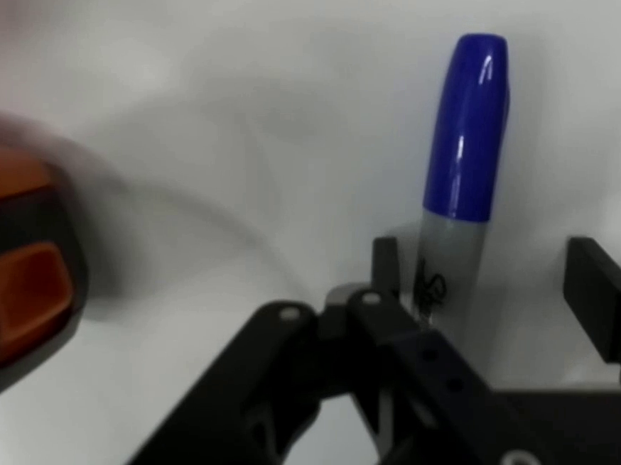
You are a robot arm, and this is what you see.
Q1. Determine whether the blue cap is wider than 1.2 inches.
A1. no

Q2. Please, the length of the blue cap?
A2. I'd put the blue cap at 1.9 inches.

Q3. Along the viewing direction, how far away is the blue cap?
A3. It's about 5.3 inches away.

